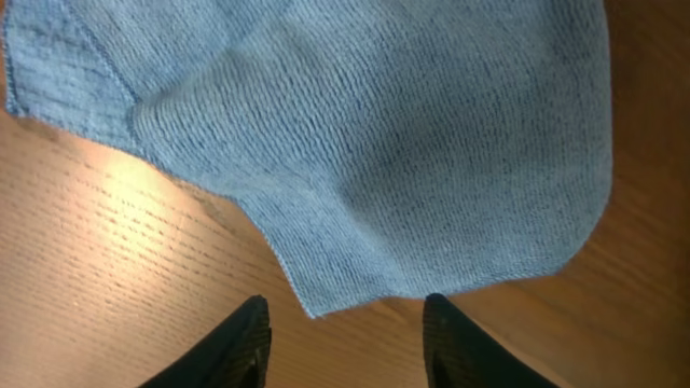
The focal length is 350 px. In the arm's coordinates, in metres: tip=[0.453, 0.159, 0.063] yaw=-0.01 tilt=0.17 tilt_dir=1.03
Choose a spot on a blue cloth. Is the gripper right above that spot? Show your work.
Blue cloth: pixel (298, 109)
Going straight down, the gripper lands at: (329, 232)
Error right in the image ≈ -0.012 m
Error up in the image ≈ 0.054 m
Image right, in the arm's axes = (cos(yaw), sin(yaw)) = (cos(-0.01), sin(-0.01)) = (1.000, -0.010)
Image up, in the arm's axes = (-sin(yaw), cos(yaw)) = (0.010, 1.000)
Move = error right × image right + error up × image up = -0.012 × (1.000, -0.010) + 0.054 × (0.010, 1.000) = (-0.011, 0.054) m
New position = tip + move = (0.453, 0.159) + (-0.011, 0.054) = (0.442, 0.213) m
Distance to move = √((-0.011)² + 0.054²) = 0.055 m
Lined up (within 0.02 m)? 0.055 ≥ 0.02, so no
